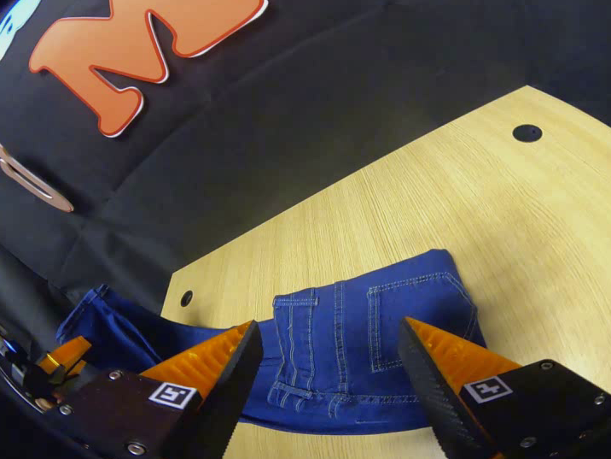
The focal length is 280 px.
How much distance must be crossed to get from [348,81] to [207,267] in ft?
1.906

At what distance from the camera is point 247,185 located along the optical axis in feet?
1.695

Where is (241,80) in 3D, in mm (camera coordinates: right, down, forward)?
(-97, -240, 331)

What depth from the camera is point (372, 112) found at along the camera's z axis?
16.12 inches

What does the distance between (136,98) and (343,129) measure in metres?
0.351

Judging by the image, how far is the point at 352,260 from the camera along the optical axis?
404 mm

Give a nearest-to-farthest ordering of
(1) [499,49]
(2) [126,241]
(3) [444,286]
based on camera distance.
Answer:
(3) [444,286]
(1) [499,49]
(2) [126,241]

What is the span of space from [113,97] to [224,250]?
1.561 feet

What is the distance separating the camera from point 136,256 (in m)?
0.670

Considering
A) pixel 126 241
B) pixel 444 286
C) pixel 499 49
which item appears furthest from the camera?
pixel 126 241

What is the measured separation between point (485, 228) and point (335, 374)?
26.2cm

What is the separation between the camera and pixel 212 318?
54.3 cm

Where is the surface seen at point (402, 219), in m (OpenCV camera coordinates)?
(0.144, -0.016, 0.387)

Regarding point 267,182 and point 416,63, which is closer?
point 416,63

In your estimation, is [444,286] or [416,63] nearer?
[444,286]

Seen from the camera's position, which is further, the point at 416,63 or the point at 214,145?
the point at 214,145

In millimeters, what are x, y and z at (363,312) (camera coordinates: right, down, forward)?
(59, 98, 265)

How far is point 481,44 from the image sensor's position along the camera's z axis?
0.941ft

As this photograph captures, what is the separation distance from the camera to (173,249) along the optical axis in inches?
26.14

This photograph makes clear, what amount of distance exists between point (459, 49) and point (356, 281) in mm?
449

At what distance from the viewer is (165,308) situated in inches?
28.18

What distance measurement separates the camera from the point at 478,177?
340 mm

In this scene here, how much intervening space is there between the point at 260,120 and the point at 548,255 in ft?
1.483
